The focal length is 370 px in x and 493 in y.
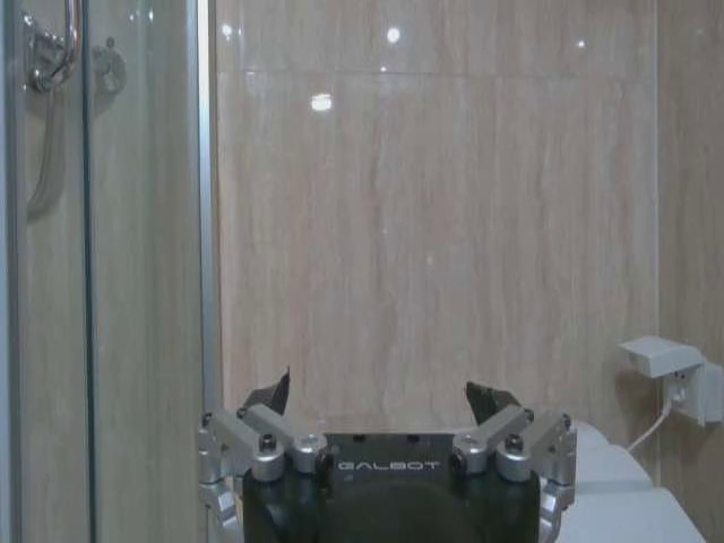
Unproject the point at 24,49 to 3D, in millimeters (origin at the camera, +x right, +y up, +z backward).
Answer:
(-343, 173, -376)

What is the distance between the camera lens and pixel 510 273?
86.3 centimetres

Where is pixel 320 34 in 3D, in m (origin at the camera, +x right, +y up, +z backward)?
(-0.097, 0.415, -0.836)

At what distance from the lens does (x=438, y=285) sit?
0.844 metres

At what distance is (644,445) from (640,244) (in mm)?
360

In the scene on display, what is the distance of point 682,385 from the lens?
78.7cm

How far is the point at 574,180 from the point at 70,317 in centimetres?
98.6

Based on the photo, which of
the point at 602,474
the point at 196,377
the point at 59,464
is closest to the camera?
the point at 59,464

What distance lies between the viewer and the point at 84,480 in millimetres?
412

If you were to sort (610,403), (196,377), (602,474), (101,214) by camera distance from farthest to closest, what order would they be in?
(610,403)
(196,377)
(602,474)
(101,214)

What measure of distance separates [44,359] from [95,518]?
17.1 cm

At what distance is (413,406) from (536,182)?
0.497m

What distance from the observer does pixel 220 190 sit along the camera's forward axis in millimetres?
798

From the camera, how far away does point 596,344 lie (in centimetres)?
87.1

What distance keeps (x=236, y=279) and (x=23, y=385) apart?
1.506 feet

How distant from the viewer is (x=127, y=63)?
51.4 cm

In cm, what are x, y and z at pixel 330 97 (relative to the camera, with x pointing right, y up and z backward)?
(-7.4, 30.5, -83.4)

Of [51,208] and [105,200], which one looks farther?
[105,200]

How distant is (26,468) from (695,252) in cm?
120.0

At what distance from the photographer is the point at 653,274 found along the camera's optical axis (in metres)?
0.894

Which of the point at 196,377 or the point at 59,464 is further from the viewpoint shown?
the point at 196,377

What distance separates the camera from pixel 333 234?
32.37 inches

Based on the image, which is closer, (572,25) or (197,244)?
(197,244)
